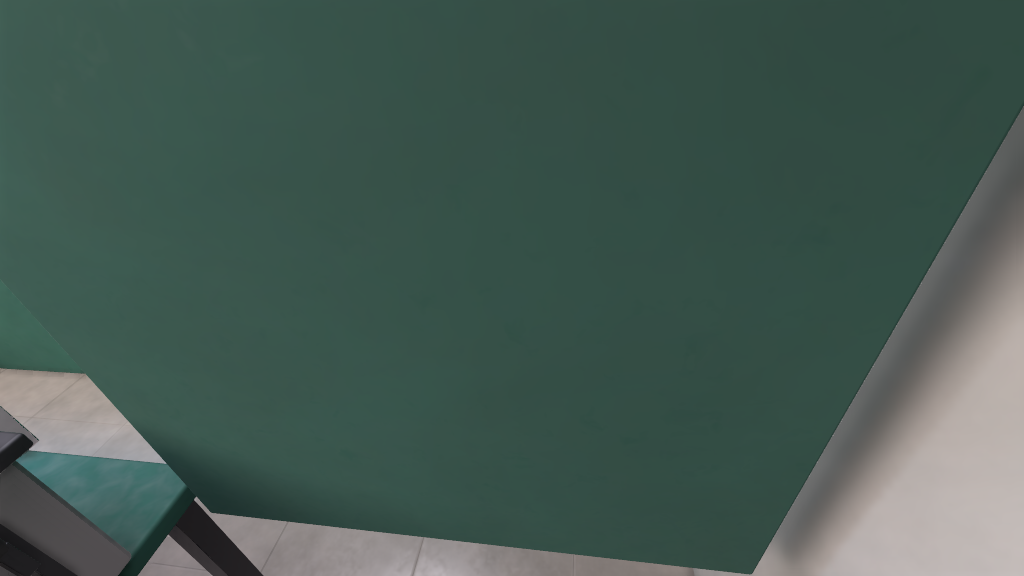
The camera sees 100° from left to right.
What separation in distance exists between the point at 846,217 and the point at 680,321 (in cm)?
16.7

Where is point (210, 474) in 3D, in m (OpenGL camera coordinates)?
(-0.554, -0.343, -0.800)

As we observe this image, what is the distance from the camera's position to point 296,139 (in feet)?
1.294

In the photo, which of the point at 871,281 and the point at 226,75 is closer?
the point at 226,75

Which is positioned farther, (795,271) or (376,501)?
(376,501)

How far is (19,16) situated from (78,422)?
2680 millimetres

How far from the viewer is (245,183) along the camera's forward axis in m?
0.429

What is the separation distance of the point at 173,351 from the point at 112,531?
0.606 meters

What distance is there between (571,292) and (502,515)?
1.598ft

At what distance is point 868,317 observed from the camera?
0.421 metres

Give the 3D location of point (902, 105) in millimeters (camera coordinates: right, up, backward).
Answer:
(283, 132, -315)

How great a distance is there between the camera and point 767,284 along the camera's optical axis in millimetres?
415

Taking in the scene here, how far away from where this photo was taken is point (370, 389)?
591 mm

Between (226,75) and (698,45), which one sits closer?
(698,45)

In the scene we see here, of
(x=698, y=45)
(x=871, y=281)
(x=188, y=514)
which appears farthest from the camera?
(x=188, y=514)

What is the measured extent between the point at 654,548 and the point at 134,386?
34.27 inches

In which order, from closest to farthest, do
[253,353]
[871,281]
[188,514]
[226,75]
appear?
[226,75] < [871,281] < [253,353] < [188,514]

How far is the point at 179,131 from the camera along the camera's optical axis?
0.406 metres

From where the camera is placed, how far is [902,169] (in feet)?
1.117

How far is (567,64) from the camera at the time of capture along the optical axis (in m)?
0.329

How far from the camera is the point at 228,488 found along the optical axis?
824 mm

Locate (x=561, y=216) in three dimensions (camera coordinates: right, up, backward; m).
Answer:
(0.046, 0.066, -0.403)

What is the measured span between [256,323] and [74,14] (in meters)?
0.330
